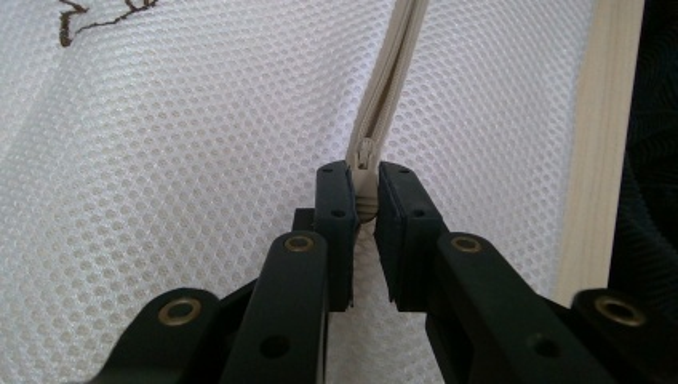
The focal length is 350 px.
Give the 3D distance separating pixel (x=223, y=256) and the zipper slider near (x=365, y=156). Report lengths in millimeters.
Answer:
About 61 millimeters
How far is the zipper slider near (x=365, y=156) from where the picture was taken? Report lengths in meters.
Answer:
About 0.111 meters
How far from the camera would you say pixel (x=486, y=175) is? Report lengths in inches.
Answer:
About 5.6 inches
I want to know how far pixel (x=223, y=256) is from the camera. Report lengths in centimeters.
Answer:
About 12.2 centimeters
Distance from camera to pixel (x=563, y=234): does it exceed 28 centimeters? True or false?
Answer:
False
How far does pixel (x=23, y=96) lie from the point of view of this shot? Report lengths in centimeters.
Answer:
About 12.6 centimeters
